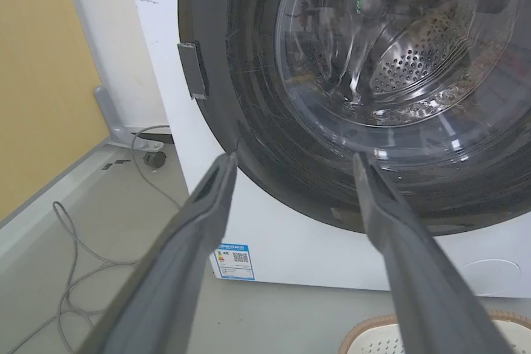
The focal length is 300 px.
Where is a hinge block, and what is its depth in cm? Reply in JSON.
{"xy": [194, 69], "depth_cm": 31.3}
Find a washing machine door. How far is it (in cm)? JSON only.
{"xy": [425, 54], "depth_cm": 36.5}
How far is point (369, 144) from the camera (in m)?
0.411
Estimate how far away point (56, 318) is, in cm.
56.7
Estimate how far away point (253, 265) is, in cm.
55.2
